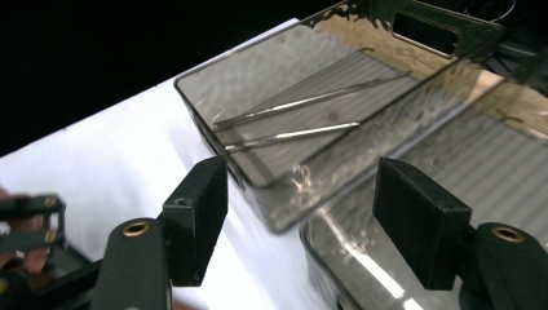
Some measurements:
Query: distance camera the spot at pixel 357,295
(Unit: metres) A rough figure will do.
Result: 0.20 meters
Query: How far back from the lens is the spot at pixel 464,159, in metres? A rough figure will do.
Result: 0.25 meters
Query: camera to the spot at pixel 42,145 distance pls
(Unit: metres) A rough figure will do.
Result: 0.34 meters
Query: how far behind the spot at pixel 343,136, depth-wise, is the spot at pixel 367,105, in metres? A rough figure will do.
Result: 0.12 meters
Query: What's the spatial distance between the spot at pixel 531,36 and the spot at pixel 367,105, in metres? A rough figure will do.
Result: 1.57 meters
